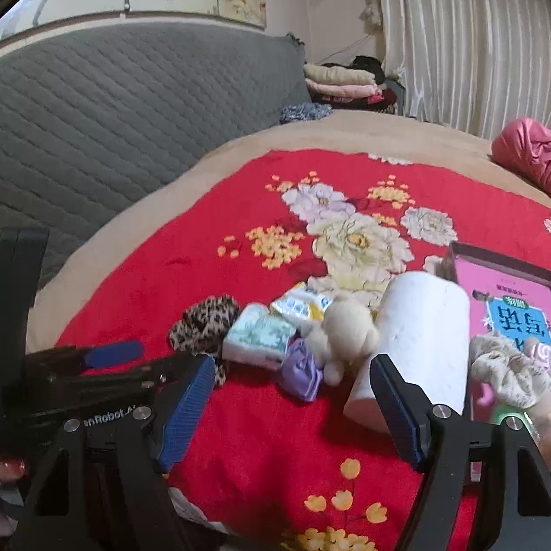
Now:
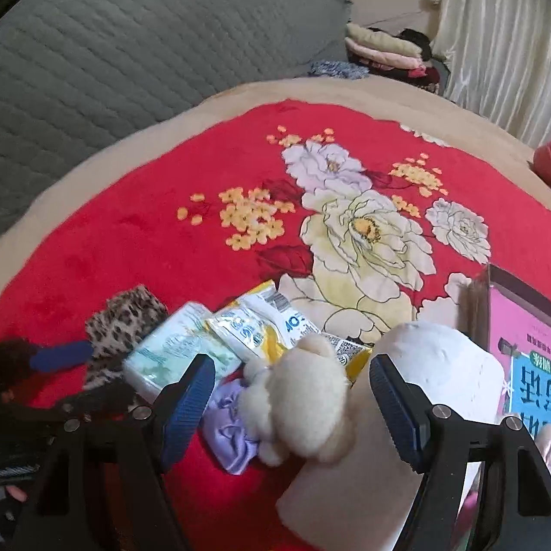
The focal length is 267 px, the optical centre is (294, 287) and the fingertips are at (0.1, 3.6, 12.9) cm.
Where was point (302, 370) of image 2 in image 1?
[341, 308]
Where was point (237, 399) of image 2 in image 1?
[303, 343]
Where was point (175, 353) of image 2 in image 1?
[255, 328]
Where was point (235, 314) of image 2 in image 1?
[288, 300]
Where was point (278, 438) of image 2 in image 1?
[336, 353]
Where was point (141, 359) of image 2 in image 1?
[235, 335]
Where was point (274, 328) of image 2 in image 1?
[314, 304]
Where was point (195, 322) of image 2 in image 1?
[259, 312]
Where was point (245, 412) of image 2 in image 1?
[311, 346]
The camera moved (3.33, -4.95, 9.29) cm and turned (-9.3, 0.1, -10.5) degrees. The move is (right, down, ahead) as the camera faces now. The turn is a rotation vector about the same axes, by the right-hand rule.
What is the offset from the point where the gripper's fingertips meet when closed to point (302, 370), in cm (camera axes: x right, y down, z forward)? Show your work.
Match in image 1: (341, 308)
Lens distortion: small
Without the rotation = (341, 308) rotated by (9.3, -0.1, 10.5) degrees = (340, 273)
Parallax in y = 273 − 370 = -97 px
Pixels from centre = 273 − 287 = -14 px
Depth = (focal length × move down − pixels from centre × move ahead) ÷ parallax = (267 × (-4.95) − (-14) × 9.29) ÷ (-97) = (-1321.65 − (-130.06)) ÷ (-97) = -1191.59 ÷ (-97) = 12.3 cm
Right of the camera ≈ 0.4 cm
Down from the camera ≈ 4.0 cm
Offset = (right, down, depth) − fingertips = (0.4, 4.0, 12.3) − (0.1, 3.6, 12.9) = (0.3, 0.4, -0.6) cm
Is that point where the fingertips would close? yes
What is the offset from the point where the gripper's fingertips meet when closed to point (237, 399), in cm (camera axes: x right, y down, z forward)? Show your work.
Match in image 1: (303, 343)
Lens distortion: too large to triangulate
Estimated depth ≈ 13.2 cm
Right of the camera ≈ -3.1 cm
Down from the camera ≈ 6.0 cm
Offset = (right, down, depth) − fingertips = (-3.1, 6.0, 13.2) − (0.1, 3.6, 12.9) = (-3.2, 2.4, 0.3) cm
Is that point where the fingertips would close? no
